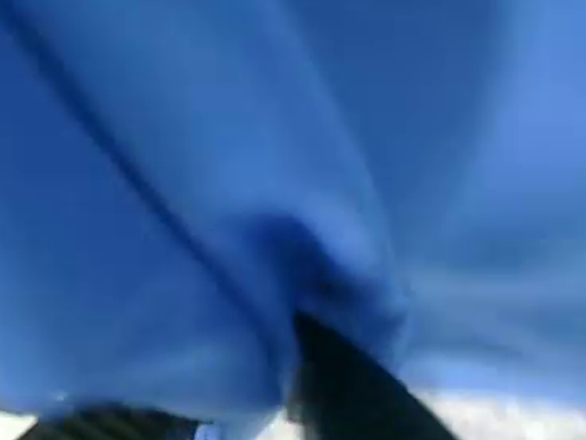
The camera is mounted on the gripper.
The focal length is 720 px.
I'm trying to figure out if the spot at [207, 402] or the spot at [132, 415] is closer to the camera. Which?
The spot at [132, 415], it seems.
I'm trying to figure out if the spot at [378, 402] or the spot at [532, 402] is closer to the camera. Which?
The spot at [378, 402], it seems.
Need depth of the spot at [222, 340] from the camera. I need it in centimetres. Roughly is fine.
It's roughly 13cm from the lens.
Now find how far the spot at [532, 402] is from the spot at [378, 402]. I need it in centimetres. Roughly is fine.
About 4cm.
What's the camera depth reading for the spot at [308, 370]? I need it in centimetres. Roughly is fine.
It's about 12cm away.
